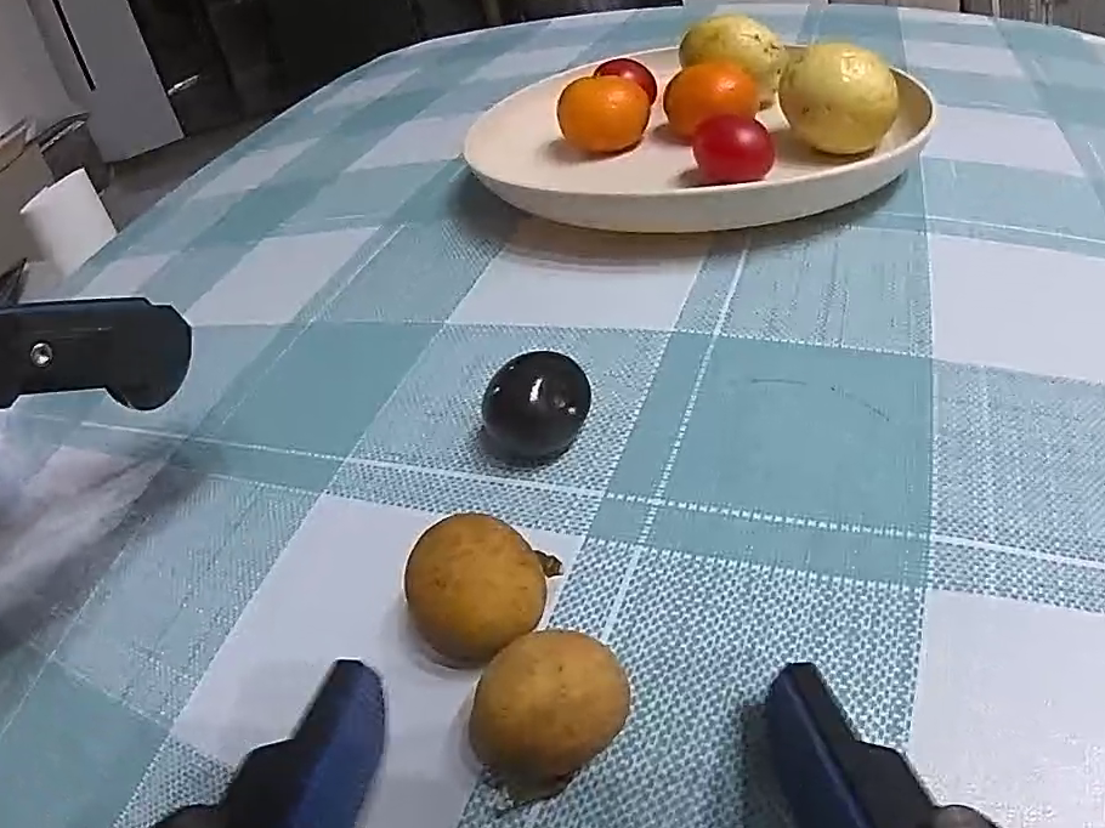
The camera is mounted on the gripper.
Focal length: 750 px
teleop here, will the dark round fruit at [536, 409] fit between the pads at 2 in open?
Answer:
yes
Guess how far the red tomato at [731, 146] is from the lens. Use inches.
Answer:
10.3
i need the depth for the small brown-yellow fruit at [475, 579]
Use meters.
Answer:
0.147
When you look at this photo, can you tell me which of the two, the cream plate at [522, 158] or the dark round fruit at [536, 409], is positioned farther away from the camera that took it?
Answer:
cream plate
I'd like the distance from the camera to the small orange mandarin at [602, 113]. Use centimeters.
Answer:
30.9
